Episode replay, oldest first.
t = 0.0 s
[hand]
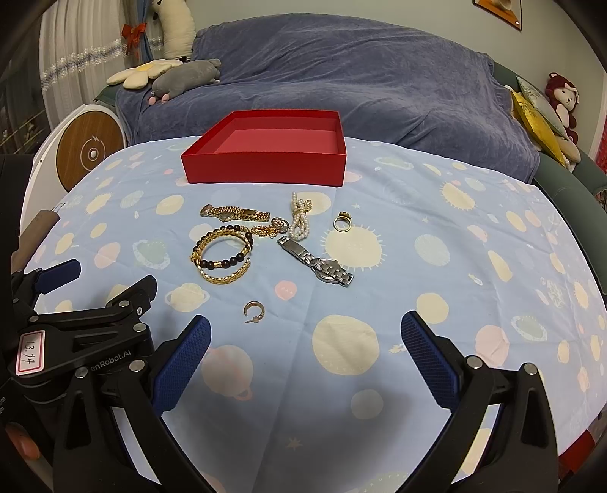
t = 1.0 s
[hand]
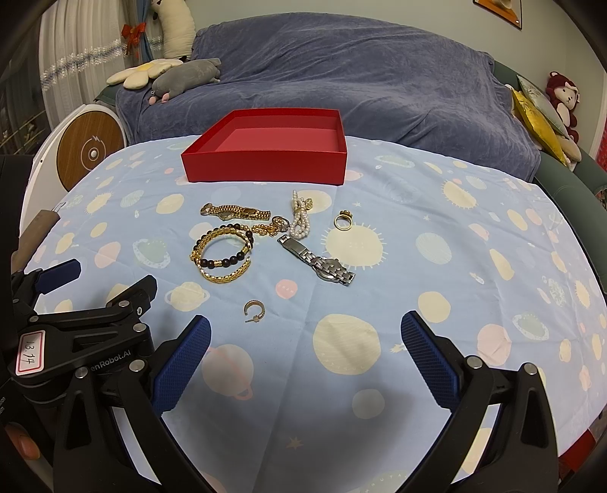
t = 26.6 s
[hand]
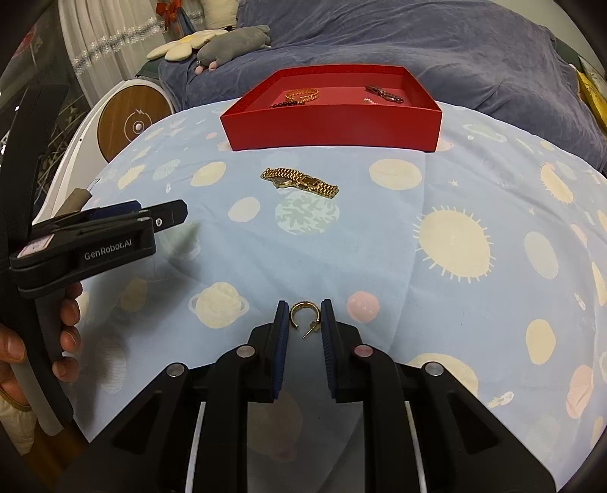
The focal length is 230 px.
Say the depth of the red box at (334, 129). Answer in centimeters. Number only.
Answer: 21.8
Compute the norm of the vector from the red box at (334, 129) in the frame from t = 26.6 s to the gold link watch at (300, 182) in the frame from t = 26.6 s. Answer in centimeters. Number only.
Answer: 7.5
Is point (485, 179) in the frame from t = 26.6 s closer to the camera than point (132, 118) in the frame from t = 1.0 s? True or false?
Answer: true
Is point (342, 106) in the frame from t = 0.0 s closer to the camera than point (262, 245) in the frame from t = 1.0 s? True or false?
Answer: false
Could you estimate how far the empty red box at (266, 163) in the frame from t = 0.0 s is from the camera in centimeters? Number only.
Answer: 29.9
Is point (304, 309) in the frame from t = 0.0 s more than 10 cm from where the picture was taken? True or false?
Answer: true
